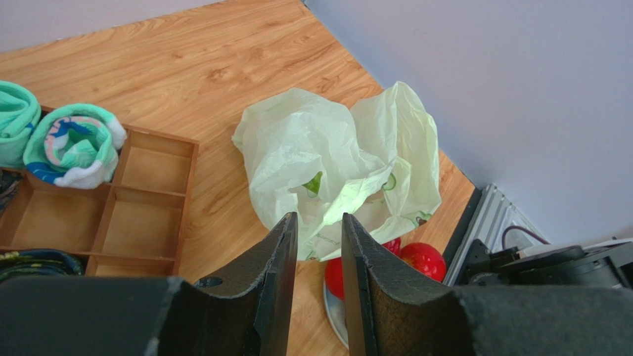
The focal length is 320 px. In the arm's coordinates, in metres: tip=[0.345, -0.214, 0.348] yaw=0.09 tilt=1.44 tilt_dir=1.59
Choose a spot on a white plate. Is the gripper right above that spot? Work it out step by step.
White plate: pixel (335, 305)
Spot straight below the gripper: (207, 318)
Gap right in the picture ≈ 0.184 m
Gap up in the picture ≈ 0.032 m
Picture right, in the arm's axes = (cos(yaw), sin(yaw)) = (cos(0.09), sin(0.09)) = (0.996, 0.090)
Picture up, in the arm's axes = (-sin(yaw), cos(yaw)) = (-0.090, 0.996)
Move = gap right · picture right + gap up · picture up = 0.184 · (0.996, 0.090) + 0.032 · (-0.090, 0.996) = (0.180, 0.048) m
New position = tip + move = (0.345, -0.214) + (0.180, 0.048) = (0.525, -0.166) m
Length of the move = √(0.180² + 0.048²) = 0.186 m
Lined up (within 0.02 m)? 0.186 ≥ 0.02, so no
